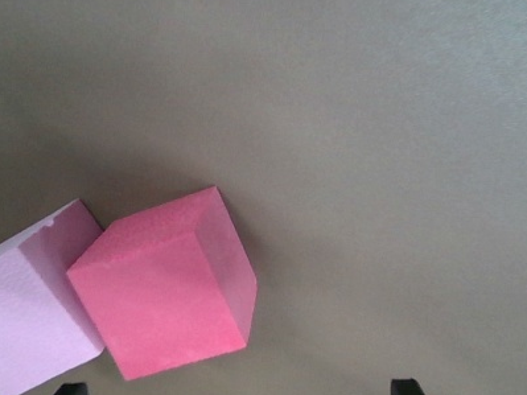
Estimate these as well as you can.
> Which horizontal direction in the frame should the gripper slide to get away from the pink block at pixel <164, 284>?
Right
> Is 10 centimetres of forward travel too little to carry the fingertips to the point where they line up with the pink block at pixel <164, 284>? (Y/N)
N
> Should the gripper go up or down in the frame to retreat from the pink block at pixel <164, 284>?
Down
